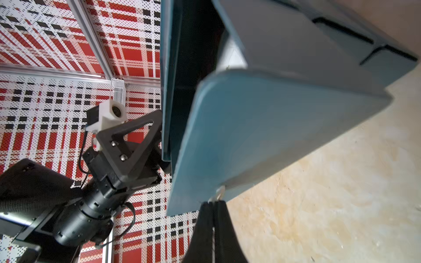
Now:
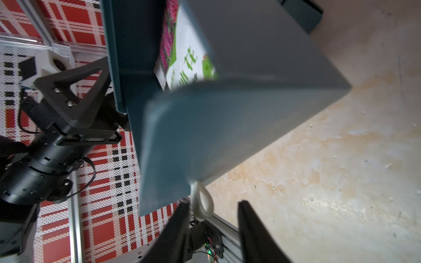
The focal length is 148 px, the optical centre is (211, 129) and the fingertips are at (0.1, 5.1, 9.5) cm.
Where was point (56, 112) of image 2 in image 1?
[110, 166]
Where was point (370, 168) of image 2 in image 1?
out of view
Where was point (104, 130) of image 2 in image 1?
[148, 177]
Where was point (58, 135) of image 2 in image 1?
[109, 188]
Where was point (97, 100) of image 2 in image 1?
[146, 152]
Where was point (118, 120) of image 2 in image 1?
[161, 164]
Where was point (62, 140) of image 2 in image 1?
[112, 193]
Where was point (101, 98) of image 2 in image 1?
[150, 150]
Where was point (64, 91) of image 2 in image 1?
[119, 144]
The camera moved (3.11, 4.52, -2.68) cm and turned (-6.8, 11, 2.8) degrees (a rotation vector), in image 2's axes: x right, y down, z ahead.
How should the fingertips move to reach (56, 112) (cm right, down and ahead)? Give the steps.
In image 1: (110, 166)
Lens distortion: small
Without the rotation = (110, 166) rotated by (6.8, -11, -2.8) degrees = (67, 159)
Disparity in y = 159 - 112 = 47 px
Pixels from centre = 159 - 129 = 30 px
Depth = (focal length * move down - pixels from centre * move ahead) / disparity = (148 * 4.52 - 30 * (-2.68)) / 47 = (668.96 - (-80.4)) / 47 = 749.36 / 47 = 15.9 cm
Right of the camera = (x - centre x) * depth / focal length = (56 - 211) * 15.9 / 148 = -16.7 cm
Down from the camera = (y - centre y) * depth / focal length = (112 - 129) * 15.9 / 148 = -1.8 cm
From the fingertips = (right, down, depth) - fingertips = (-16.7, -1.8, 15.9) - (0.1, 5.1, 9.5) = (-16.8, -6.9, 6.4) cm
Between the fingers? no
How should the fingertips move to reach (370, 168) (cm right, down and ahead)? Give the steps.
In image 1: out of view, so can't triangulate
Depth by eye ~ 15.7 cm
Right of the camera ~ 17.0 cm
Down from the camera ~ 3.9 cm
From the fingertips = (right, down, depth) - fingertips = (17.0, 3.9, 15.7) - (0.1, 5.1, 9.5) = (16.9, -1.2, 6.2) cm
Between the fingers? no
